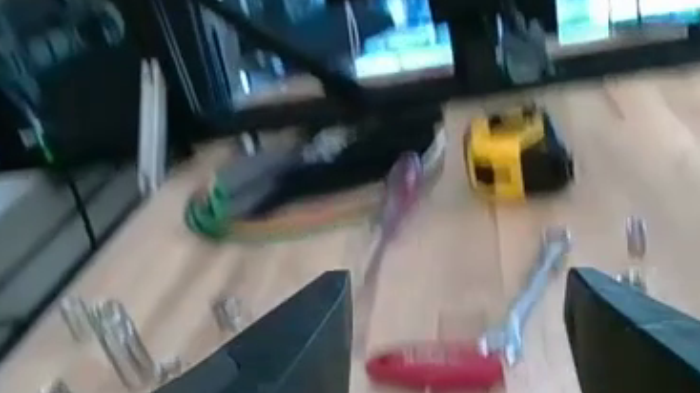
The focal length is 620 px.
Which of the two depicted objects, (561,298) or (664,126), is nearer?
(561,298)

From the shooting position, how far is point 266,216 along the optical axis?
56.4 cm

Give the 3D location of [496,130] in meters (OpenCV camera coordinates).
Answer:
(0.121, -0.054, 0.493)

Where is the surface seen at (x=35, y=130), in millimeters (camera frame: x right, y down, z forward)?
(-398, -84, 822)

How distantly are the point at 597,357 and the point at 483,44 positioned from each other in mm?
618

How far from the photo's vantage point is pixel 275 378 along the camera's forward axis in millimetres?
68

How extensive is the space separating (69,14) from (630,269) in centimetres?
87.2

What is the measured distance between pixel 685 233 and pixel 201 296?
1.159 ft

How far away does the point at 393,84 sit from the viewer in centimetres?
72.0

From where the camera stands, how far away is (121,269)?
0.549 m

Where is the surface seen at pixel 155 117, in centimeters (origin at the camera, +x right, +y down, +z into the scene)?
(-21.6, -8.9, 71.5)

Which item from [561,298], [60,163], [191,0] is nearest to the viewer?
[561,298]

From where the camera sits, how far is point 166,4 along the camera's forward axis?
71.5cm

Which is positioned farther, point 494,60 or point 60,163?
point 60,163

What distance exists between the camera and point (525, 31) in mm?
780

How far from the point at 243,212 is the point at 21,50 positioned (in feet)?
1.639

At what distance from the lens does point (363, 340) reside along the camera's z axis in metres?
0.391

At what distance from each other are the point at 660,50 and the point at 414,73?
28.2 cm

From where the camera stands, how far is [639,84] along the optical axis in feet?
2.061

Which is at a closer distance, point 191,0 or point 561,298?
point 561,298

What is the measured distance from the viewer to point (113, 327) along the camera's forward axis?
38.6 centimetres

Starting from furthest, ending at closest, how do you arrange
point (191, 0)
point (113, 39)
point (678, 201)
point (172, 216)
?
point (113, 39) → point (191, 0) → point (172, 216) → point (678, 201)

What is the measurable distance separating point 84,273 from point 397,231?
0.913 feet
